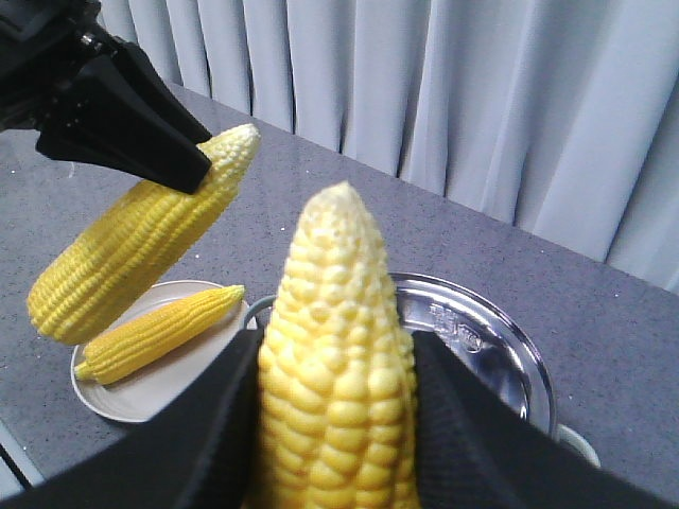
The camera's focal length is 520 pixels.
The direction the cob must move sideways to be horizontally centred in the image is right.
the white plate at <135, 398> is the destination; in depth from the camera, the cob goes farther
In image terms, the vertical direction the cob must move to reach the white plate at <135, 398> is down.
To be horizontally centred in the photo, the white plate at <135, 398> would need to move right.
